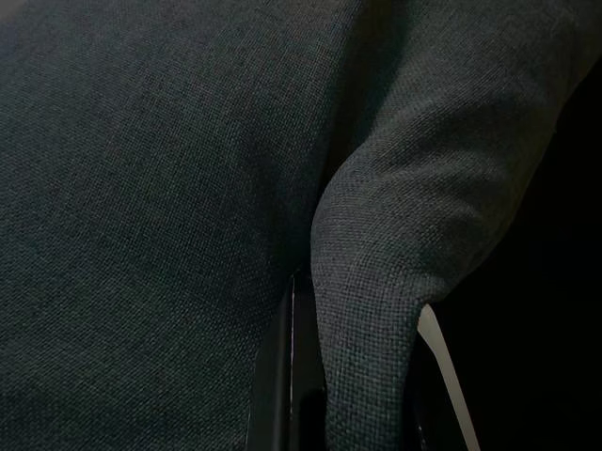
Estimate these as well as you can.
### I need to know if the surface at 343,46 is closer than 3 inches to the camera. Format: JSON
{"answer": false}

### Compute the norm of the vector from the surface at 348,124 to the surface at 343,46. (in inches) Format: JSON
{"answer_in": 0.9}

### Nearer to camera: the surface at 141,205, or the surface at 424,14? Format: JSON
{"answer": "surface at 141,205"}

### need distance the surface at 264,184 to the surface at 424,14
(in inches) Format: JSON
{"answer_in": 2.8}

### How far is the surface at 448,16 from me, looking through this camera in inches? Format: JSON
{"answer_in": 4.4}

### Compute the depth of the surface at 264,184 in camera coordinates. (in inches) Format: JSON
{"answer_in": 3.8}

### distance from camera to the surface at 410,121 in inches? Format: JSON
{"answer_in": 3.8}

